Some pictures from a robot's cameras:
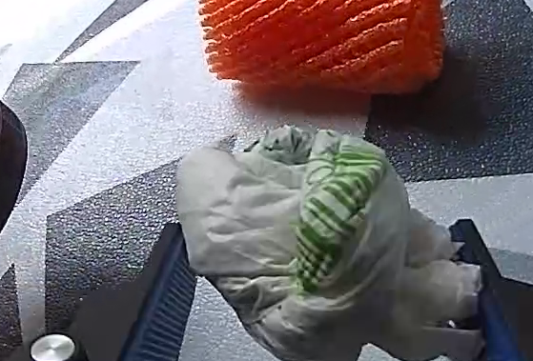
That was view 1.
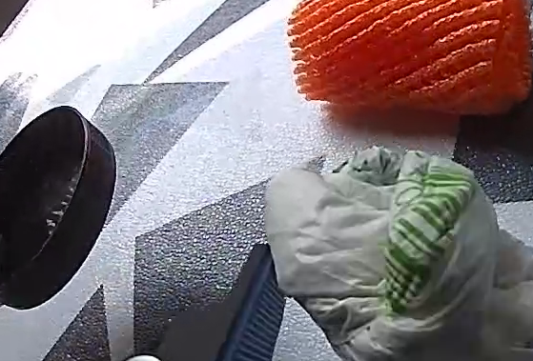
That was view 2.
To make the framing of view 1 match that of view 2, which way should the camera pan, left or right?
left

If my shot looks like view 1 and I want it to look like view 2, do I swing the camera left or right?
left

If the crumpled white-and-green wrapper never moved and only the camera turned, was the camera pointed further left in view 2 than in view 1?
yes

